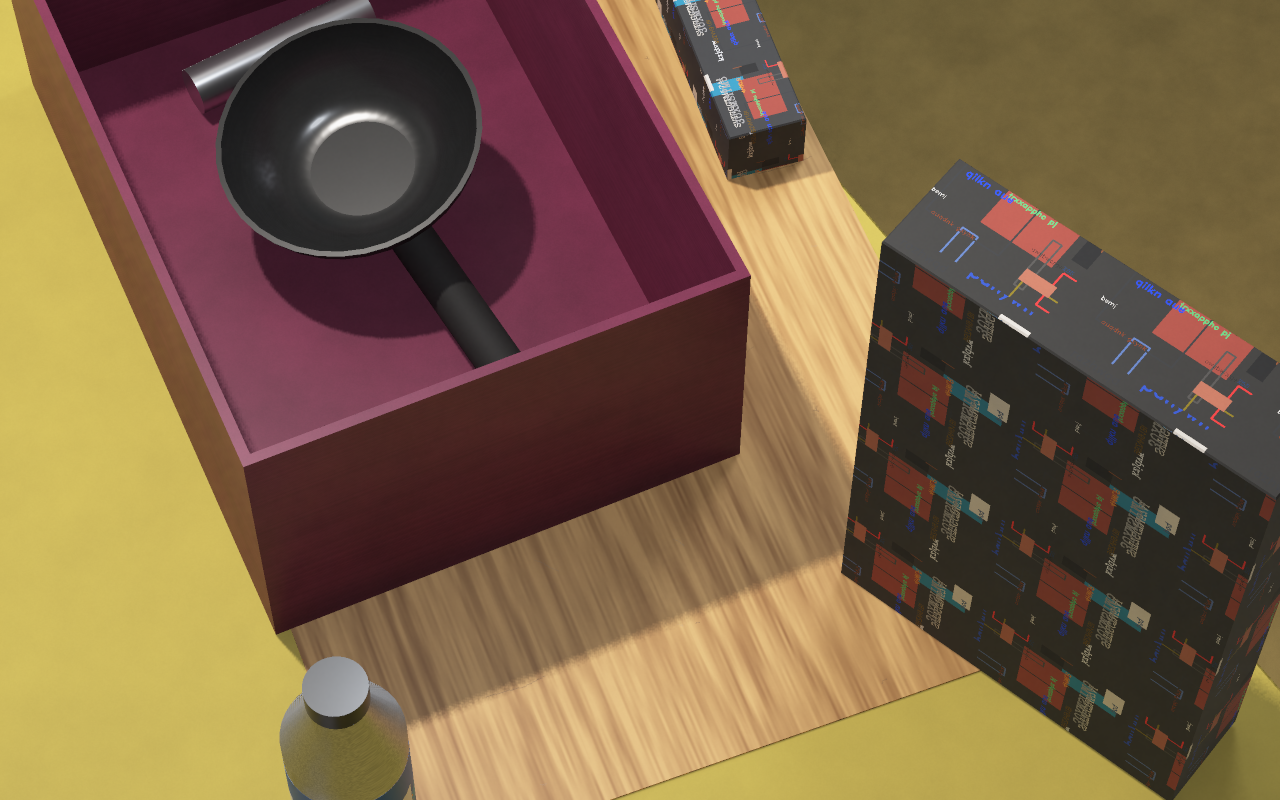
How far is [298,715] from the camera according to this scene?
149.5 centimetres

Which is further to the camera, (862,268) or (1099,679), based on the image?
(862,268)

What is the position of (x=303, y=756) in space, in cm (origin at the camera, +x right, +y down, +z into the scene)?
(-15.3, 16.2, 149.4)

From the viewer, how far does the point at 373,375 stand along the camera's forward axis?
5.718 ft

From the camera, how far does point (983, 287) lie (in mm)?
1413

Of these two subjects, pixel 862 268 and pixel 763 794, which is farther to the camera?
pixel 862 268

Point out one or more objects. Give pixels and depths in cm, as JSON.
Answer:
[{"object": "bowl", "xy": [349, 138], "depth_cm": 178.3}]

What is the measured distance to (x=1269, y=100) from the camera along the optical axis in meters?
2.940

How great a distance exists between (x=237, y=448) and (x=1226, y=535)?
0.455 m

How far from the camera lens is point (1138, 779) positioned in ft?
5.333

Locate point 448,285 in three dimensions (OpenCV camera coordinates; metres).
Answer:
(-0.102, -0.061, 1.742)

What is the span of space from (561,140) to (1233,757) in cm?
50.4

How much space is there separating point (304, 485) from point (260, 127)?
291mm

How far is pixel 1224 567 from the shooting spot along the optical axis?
1426 mm

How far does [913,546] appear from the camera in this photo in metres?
1.610

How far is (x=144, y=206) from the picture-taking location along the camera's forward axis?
179.8 cm

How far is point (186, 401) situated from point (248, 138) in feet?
0.580

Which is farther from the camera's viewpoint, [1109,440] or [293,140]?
[293,140]
